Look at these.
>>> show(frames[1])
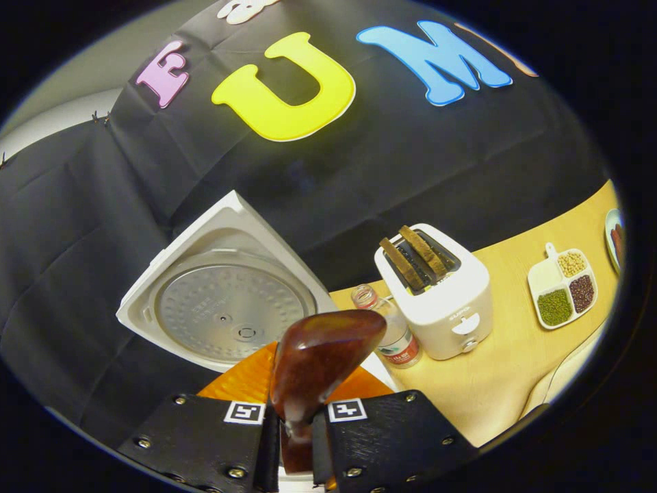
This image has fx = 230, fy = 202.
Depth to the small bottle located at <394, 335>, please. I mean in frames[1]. 27.5 cm
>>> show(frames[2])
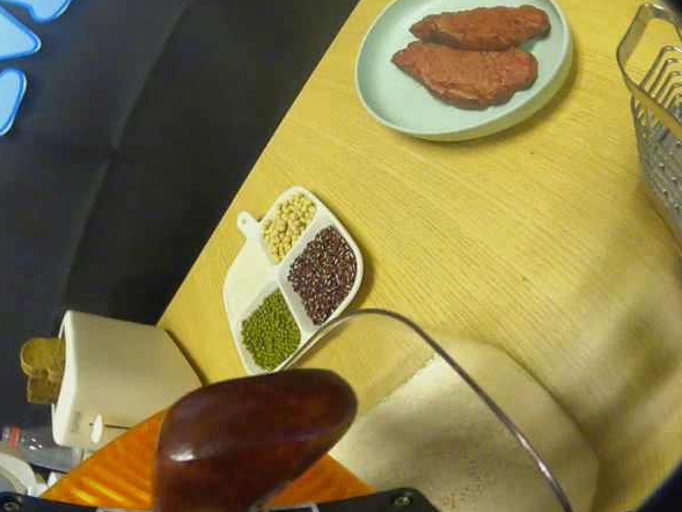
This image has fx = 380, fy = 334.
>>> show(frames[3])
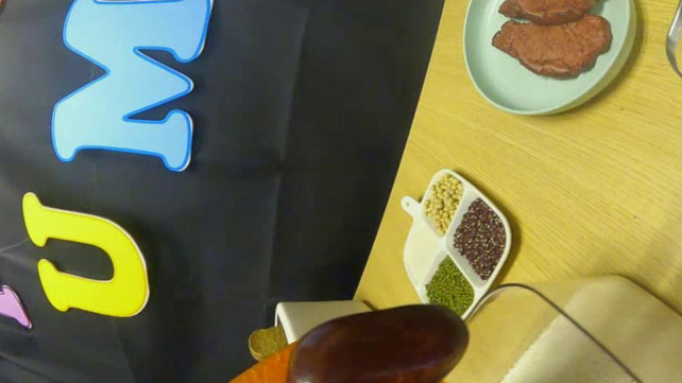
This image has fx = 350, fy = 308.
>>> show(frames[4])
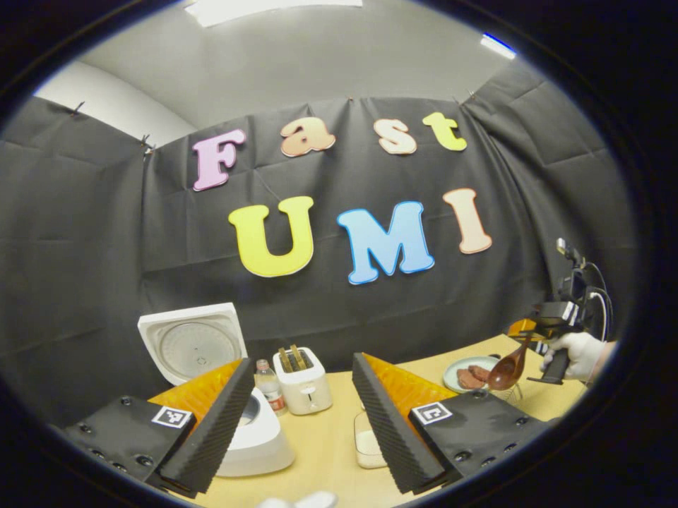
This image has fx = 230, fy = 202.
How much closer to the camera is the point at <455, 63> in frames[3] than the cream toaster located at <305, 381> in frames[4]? 11.5 cm
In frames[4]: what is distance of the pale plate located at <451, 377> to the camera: 56.8 cm
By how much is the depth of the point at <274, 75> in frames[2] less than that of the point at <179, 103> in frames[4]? 106.0 cm
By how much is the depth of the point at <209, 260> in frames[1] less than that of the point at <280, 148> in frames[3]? 40.3 cm
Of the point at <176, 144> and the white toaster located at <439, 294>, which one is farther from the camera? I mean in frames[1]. the point at <176, 144>
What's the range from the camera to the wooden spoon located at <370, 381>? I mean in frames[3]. 5.4 cm
